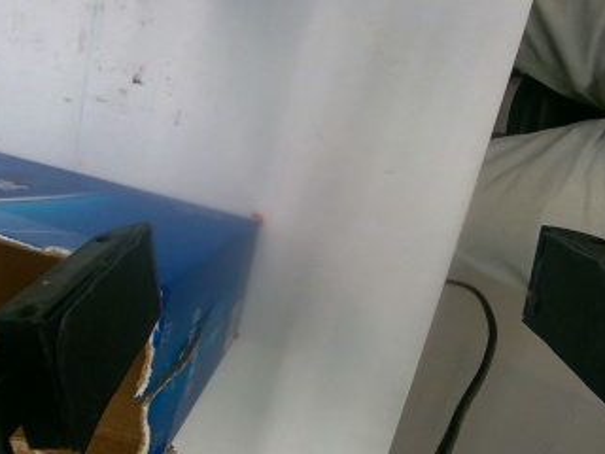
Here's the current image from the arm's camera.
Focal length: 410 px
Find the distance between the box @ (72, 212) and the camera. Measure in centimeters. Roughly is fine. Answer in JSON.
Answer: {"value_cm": 21}
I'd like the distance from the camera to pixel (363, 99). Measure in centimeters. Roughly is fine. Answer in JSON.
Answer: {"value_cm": 29}
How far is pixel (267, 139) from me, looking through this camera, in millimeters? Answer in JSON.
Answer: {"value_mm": 299}
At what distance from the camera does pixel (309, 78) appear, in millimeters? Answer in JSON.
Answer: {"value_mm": 290}
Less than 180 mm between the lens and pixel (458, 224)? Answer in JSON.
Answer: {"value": false}
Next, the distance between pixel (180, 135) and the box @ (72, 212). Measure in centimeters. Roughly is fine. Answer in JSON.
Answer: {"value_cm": 12}
